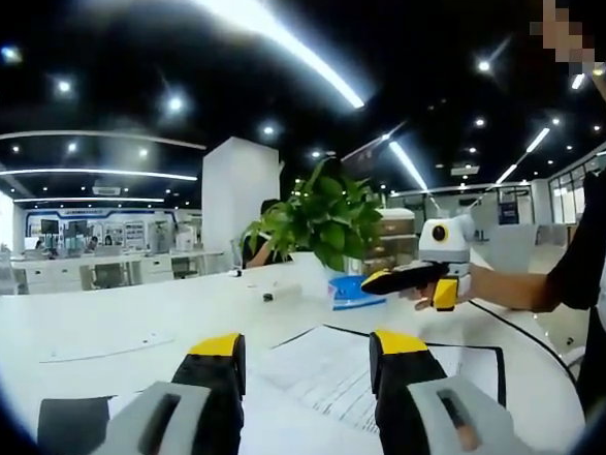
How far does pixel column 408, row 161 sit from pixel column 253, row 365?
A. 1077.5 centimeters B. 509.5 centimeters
B.
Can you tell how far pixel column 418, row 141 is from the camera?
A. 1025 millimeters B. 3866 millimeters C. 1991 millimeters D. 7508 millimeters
B.
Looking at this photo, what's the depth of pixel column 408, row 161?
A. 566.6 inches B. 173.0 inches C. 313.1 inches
B.
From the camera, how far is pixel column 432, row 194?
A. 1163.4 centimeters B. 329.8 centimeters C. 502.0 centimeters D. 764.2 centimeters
C.
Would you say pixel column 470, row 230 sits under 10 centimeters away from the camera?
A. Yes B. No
B.
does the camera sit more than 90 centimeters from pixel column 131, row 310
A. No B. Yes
A.
